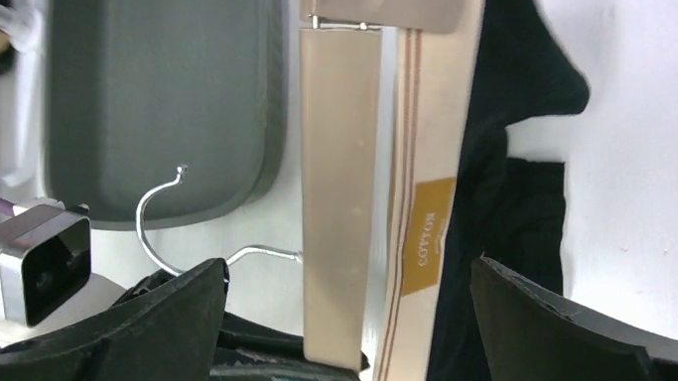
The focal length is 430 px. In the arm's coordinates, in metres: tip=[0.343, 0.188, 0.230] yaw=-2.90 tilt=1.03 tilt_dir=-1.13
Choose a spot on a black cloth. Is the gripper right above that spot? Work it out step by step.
Black cloth: pixel (506, 220)
Going straight down, the gripper lands at: (373, 265)
Error right in the picture ≈ 0.058 m
Error up in the picture ≈ 0.034 m
Picture right, in the arm's axes = (cos(yaw), sin(yaw)) = (cos(-2.90), sin(-2.90)) = (-0.971, -0.239)
Picture up, in the arm's axes = (-sin(yaw), cos(yaw)) = (0.239, -0.971)
Move = error right × picture right + error up × picture up = 0.058 × (-0.971, -0.239) + 0.034 × (0.239, -0.971) = (-0.048, -0.047) m
Goal = tip + move = (0.343, 0.188) + (-0.048, -0.047) = (0.295, 0.141) m
Distance to move = √((-0.048)² + (-0.047)²) = 0.067 m
Lined up (within 0.02 m)? 0.067 ≥ 0.02, so no
